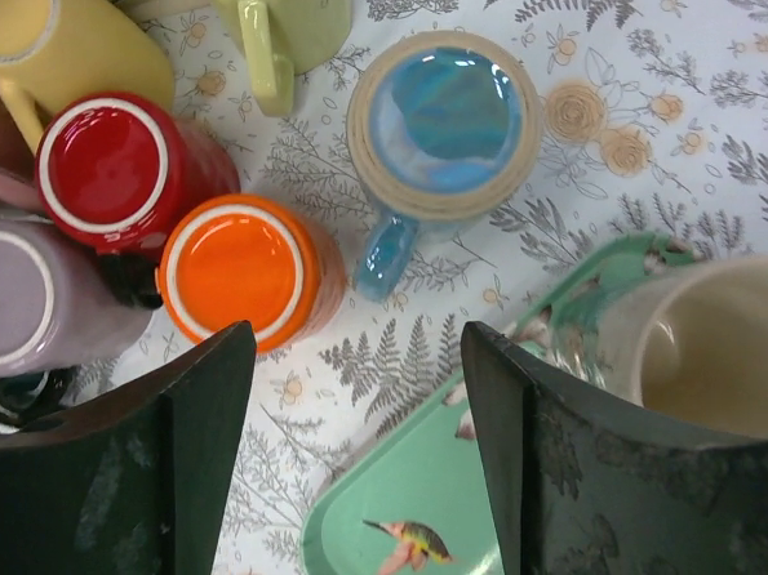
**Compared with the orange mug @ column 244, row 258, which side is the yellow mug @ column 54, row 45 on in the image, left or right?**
left

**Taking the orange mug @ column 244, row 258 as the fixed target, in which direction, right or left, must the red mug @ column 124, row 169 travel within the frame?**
right

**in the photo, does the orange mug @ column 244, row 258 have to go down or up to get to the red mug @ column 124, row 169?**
up

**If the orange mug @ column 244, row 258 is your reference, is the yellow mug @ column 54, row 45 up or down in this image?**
up

